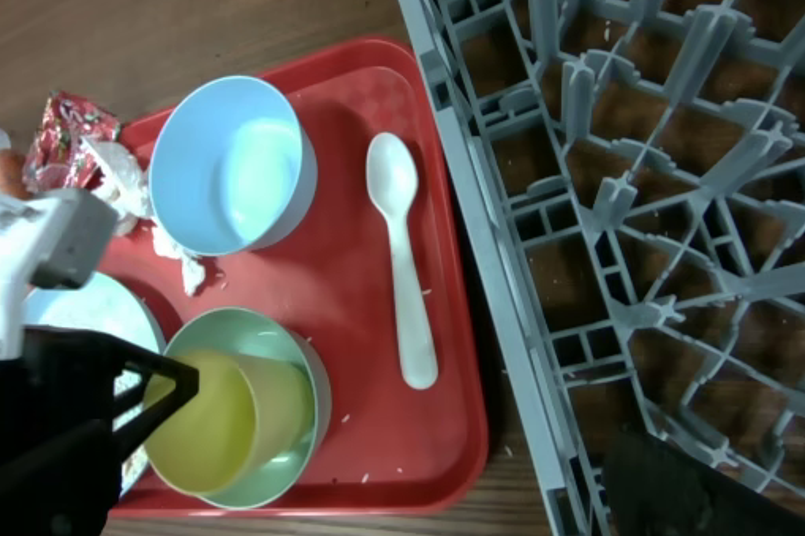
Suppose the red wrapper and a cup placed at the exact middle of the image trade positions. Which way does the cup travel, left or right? left
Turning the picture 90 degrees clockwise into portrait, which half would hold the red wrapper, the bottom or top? top
